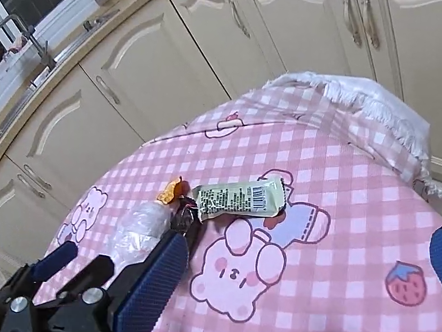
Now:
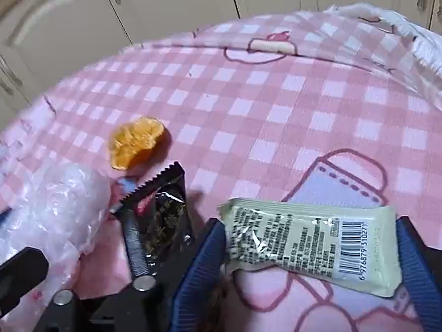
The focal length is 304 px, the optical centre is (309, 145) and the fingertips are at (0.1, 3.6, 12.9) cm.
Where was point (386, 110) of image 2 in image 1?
[291, 142]
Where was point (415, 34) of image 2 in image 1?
[324, 82]
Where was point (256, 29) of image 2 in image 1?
[220, 115]
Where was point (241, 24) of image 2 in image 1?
[211, 113]
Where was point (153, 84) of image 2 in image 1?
[169, 162]
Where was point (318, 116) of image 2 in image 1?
[257, 156]
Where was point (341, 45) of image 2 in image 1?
[272, 109]
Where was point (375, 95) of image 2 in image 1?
[286, 136]
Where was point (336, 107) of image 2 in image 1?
[266, 149]
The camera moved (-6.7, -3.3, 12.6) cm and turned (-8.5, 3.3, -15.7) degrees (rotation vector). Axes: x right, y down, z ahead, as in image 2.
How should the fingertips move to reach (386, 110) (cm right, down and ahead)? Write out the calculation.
In image 1: (291, 142)
Lens distortion: small
With the camera's turn undone = (291, 142) rotated by (8.5, -3.3, 15.7) degrees = (281, 90)
Parallax in x = 281 − 386 = -105 px
Pixels from centre = 281 − 309 = -28 px
Depth = (focal length × move right − pixels from centre × move ahead) ÷ parallax = (304 × (-6.7) − (-28) × 12.6) ÷ (-105) = (-2036.8 − (-352.8)) ÷ (-105) = -1684 ÷ (-105) = 16.0 cm
Right of the camera = (x − centre x) × depth ÷ focal length = (386 − 309) × 16.0 ÷ 304 = 4.1 cm
Down from the camera = (y − centre y) × depth ÷ focal length = (110 − 145) × 16.0 ÷ 304 = -1.8 cm
Offset = (right, down, depth) − fingertips = (4.1, -1.8, 16.0) − (0.1, 3.6, 12.9) = (4.0, -5.4, 3.1) cm
Between the fingers? no
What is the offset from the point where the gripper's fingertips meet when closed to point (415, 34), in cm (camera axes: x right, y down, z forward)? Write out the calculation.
In image 1: (324, 82)
Lens distortion: too large to triangulate
Depth by eye ≈ 24.6 cm
Right of the camera ≈ 9.5 cm
Down from the camera ≈ -9.9 cm
Offset = (right, down, depth) − fingertips = (9.5, -9.9, 24.6) − (0.1, 3.6, 12.9) = (9.4, -13.5, 11.7) cm
Between the fingers? no
